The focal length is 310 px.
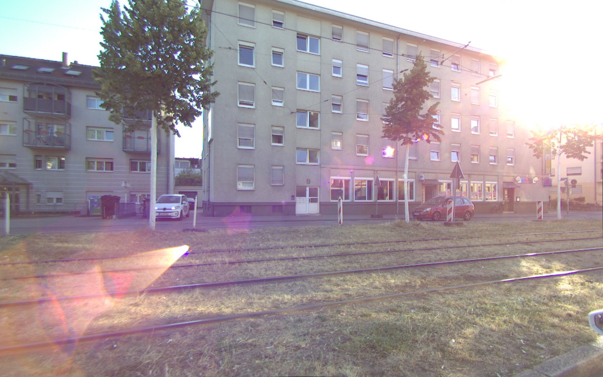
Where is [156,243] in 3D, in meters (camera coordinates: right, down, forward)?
(-4.00, 1.37, 8.39)

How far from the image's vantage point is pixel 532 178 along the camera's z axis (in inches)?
1295

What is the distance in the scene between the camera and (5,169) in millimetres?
27848

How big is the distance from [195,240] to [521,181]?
34867mm

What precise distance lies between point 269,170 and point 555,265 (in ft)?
57.2

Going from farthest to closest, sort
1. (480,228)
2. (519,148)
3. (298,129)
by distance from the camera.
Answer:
1. (519,148)
2. (298,129)
3. (480,228)

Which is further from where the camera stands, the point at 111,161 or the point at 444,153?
the point at 111,161

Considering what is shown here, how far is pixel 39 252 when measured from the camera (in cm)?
705

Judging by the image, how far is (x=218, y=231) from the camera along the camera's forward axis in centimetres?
1006

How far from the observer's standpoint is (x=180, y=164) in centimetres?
7955

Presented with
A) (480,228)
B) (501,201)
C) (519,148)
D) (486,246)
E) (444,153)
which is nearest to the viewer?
(486,246)

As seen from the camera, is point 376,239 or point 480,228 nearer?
point 376,239

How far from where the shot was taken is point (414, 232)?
11382mm

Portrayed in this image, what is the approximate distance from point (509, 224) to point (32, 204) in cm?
3758

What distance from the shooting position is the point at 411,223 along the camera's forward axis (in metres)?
13.1

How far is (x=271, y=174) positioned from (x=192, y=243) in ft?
44.7

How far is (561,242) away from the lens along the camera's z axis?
982 centimetres

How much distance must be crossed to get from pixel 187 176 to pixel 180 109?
1784 inches

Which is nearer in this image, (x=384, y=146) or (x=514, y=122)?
(x=384, y=146)

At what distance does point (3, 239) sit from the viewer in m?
8.09

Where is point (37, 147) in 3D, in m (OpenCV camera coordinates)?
(-24.74, -3.86, 28.74)

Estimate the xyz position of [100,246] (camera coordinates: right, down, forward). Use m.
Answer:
(-5.22, 1.36, 7.91)

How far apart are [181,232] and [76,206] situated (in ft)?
79.7
